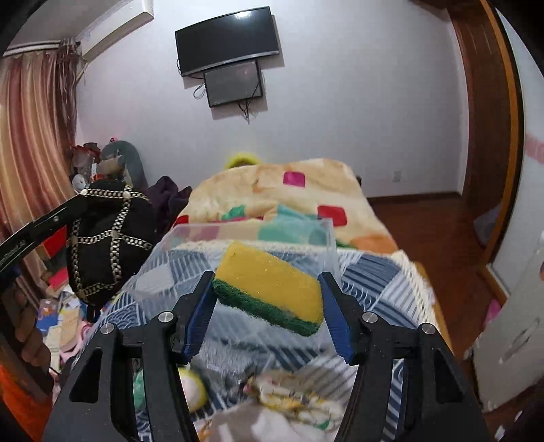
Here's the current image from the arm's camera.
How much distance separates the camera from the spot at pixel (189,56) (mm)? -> 1063 mm
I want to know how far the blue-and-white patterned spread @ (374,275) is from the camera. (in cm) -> 25.6 cm
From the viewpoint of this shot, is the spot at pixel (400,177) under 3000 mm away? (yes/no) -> yes
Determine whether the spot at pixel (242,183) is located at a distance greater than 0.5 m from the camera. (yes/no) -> yes
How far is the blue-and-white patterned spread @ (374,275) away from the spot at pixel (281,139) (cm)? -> 137.1 cm
